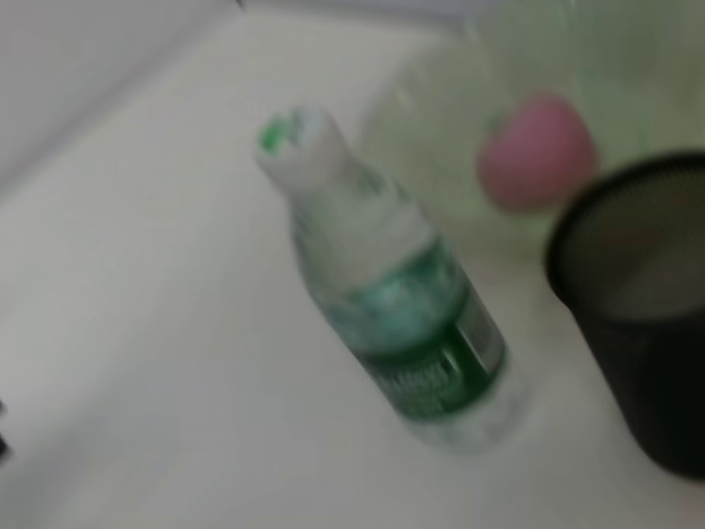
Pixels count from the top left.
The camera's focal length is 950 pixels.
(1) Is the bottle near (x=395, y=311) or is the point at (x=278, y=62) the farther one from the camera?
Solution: point at (x=278, y=62)
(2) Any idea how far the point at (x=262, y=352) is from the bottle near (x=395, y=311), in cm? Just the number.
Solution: 20.5
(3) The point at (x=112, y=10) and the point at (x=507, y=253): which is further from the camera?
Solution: point at (x=112, y=10)
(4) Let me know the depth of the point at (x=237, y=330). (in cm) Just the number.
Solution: 59.0
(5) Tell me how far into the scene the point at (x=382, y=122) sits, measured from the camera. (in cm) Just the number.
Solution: 58.0
